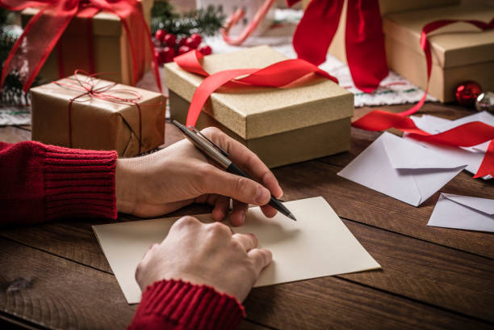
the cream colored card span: 0.21 meters
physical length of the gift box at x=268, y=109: 0.19 meters
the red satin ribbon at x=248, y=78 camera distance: 0.83 meters
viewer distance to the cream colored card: 0.70 meters
